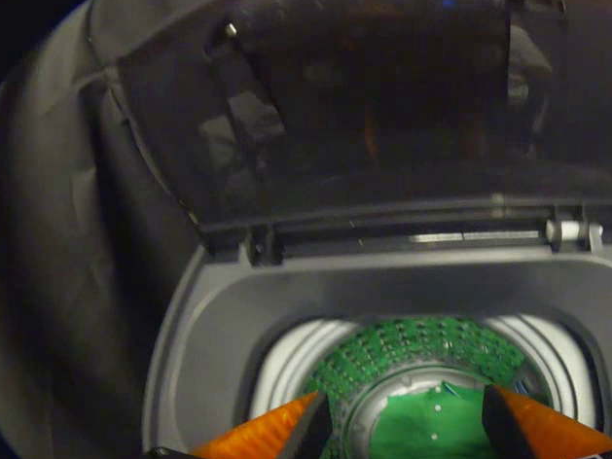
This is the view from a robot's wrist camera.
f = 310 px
The range from the camera to the spot at (356, 77) is 178 mm.
The camera sees the spot at (299, 227) at a depth of 250 mm.
The vector from the spot at (414, 181) to the spot at (419, 184) has a length of 5 mm.
A string stretched from the spot at (273, 173) to the spot at (451, 290) would measure 173 mm.
The spot at (451, 290) lies at roughly 216 mm from the camera.
